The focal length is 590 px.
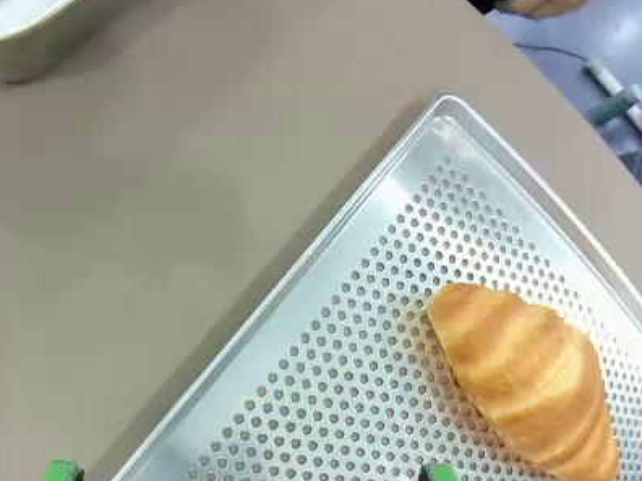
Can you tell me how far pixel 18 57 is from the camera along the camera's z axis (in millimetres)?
228

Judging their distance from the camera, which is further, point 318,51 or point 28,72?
point 318,51

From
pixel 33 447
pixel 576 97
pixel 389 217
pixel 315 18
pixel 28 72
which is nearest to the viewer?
pixel 33 447

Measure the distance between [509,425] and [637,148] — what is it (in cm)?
173.8

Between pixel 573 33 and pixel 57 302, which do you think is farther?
pixel 573 33

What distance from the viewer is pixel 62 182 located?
254 millimetres

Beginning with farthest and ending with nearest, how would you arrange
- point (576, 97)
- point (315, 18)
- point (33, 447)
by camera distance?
point (576, 97), point (315, 18), point (33, 447)

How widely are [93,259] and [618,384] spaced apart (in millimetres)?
309

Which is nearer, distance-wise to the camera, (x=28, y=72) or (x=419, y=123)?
(x=28, y=72)

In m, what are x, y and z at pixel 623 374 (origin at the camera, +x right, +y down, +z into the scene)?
(0.192, 0.079, 0.328)

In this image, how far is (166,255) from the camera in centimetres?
26.1

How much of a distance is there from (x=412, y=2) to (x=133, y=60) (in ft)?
0.58

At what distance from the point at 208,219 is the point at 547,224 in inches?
7.78

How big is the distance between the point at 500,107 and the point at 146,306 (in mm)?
238

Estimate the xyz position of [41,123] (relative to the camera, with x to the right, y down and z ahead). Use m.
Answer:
(-0.133, -0.059, 0.258)

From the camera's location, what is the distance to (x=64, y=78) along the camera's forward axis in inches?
10.51

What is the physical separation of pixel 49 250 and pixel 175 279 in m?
0.06

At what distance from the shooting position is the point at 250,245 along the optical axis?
27.5 cm

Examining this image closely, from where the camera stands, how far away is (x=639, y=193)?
372 mm

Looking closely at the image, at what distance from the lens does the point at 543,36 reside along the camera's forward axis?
1.66 metres

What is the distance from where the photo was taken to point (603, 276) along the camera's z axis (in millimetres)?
336

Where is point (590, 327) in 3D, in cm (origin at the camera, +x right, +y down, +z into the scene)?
(16.4, 4.9, 32.7)

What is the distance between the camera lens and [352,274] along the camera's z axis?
285mm
